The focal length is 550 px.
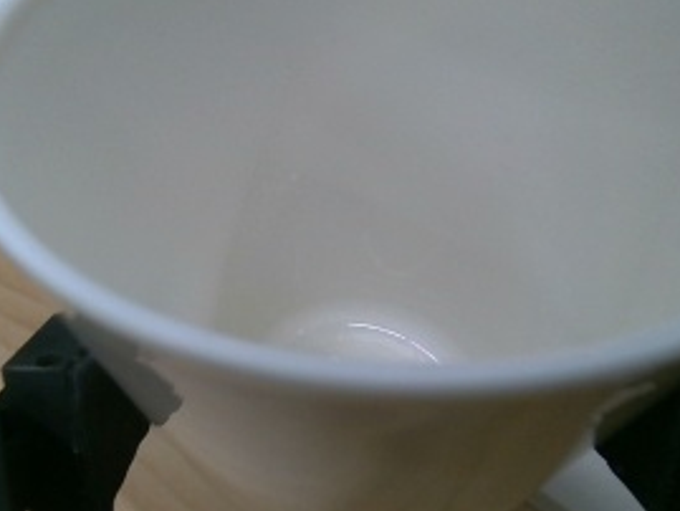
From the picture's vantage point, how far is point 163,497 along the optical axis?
0.186 metres

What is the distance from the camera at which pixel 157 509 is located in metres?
0.183

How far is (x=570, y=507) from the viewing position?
0.578 ft

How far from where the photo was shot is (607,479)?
0.182 meters

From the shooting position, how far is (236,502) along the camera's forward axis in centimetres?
18.6

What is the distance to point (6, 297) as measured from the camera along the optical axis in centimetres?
24.0

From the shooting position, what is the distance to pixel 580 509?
0.577 feet

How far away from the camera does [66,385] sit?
0.065m

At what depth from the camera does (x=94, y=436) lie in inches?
2.76
